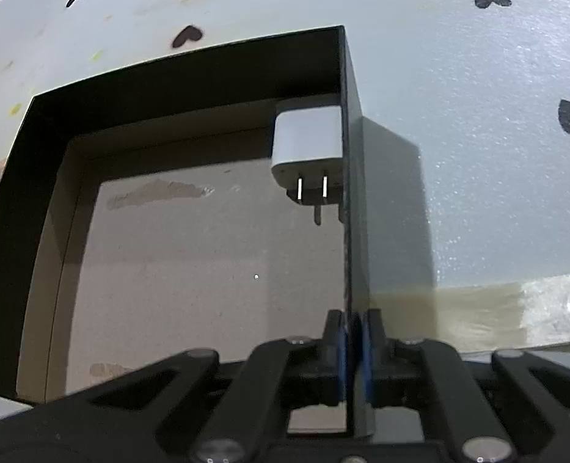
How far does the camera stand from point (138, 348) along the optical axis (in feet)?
0.77

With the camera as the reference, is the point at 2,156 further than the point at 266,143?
Yes

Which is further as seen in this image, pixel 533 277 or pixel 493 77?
pixel 493 77

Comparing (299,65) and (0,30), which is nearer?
(299,65)

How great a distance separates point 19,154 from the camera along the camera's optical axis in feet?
0.78

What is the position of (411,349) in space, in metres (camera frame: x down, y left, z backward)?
(0.025, -0.026, -0.091)

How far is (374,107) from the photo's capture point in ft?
0.84

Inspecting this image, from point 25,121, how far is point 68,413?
0.774 feet

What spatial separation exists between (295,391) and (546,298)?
0.488 ft

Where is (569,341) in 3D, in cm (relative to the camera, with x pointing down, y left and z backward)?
(5.1, -12.3, -16.8)

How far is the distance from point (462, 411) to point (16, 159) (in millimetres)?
264

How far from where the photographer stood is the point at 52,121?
0.26 meters

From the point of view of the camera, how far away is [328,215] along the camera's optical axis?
9.19 inches

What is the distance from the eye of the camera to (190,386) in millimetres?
77

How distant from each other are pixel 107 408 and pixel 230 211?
18.8cm

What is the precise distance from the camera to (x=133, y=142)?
28.4 cm

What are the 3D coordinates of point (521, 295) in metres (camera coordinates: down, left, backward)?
(0.031, -0.108, -0.188)

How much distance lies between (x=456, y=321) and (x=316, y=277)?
0.231 ft

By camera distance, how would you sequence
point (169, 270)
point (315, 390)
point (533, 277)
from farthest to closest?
1. point (169, 270)
2. point (533, 277)
3. point (315, 390)

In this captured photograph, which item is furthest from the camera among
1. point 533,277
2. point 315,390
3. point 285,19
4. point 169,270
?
point 285,19

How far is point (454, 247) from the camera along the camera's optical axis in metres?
0.21

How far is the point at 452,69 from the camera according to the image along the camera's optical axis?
25.4 cm

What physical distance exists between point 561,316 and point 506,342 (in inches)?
1.12
